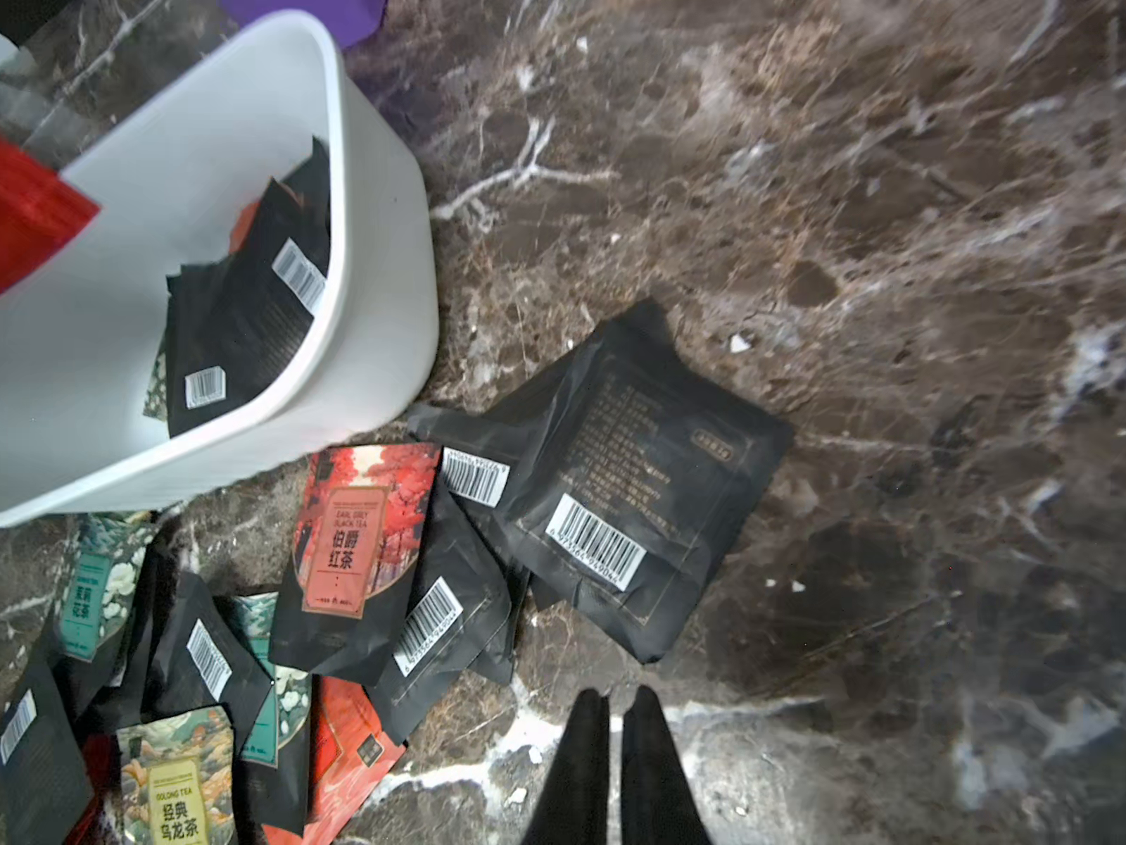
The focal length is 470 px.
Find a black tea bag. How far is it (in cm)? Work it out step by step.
Position in the image: (646, 467)
Endpoints: (565, 597), (697, 376)
Apparent span = sqrt((697 - 565)^2 + (597 - 376)^2) = 257 px
Physical span ≈ 8.7 cm
Depth = focal length * physical span / apparent span = 470 * 8.7 / 257 = 15.9 cm
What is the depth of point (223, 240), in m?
0.26
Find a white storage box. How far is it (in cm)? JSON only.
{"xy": [64, 450], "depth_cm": 23.9}
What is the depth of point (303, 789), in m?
0.19
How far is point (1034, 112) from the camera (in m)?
0.15
